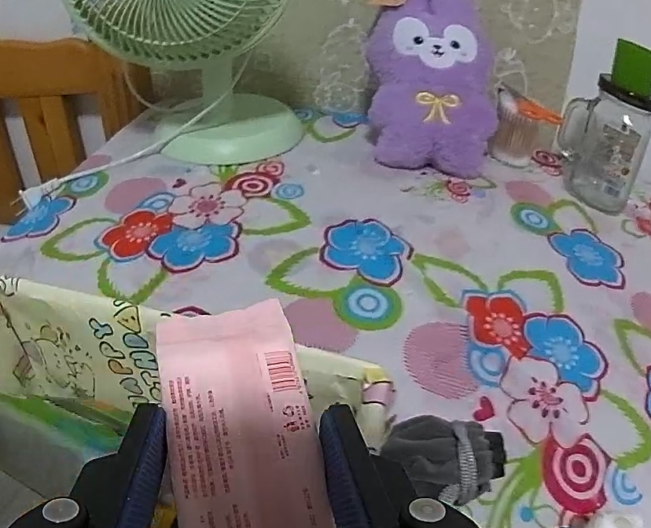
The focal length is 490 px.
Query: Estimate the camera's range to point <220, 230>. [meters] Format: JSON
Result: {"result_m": 0.403}
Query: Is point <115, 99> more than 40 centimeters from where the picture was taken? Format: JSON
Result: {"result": true}
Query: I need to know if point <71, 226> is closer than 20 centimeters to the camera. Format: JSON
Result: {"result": false}
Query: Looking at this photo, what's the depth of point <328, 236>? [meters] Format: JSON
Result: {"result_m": 0.404}
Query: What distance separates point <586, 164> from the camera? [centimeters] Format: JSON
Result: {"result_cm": 47.6}
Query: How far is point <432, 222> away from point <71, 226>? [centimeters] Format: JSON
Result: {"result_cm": 32.8}
